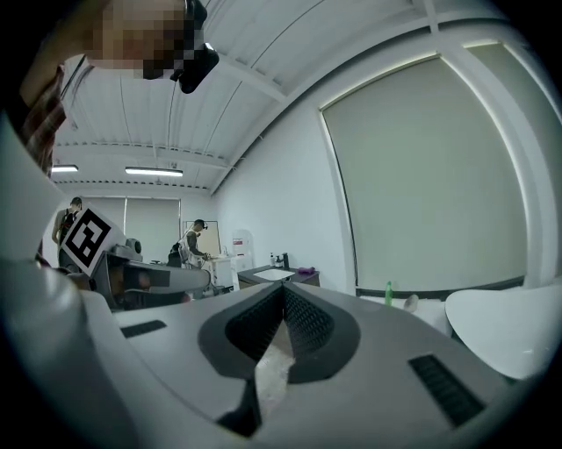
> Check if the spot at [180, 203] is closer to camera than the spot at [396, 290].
Nope
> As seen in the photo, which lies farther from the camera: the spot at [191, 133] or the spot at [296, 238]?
The spot at [191, 133]
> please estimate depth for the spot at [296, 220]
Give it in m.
About 1.44 m
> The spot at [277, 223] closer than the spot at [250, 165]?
Yep
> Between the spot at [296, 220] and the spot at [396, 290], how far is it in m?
About 1.17 m
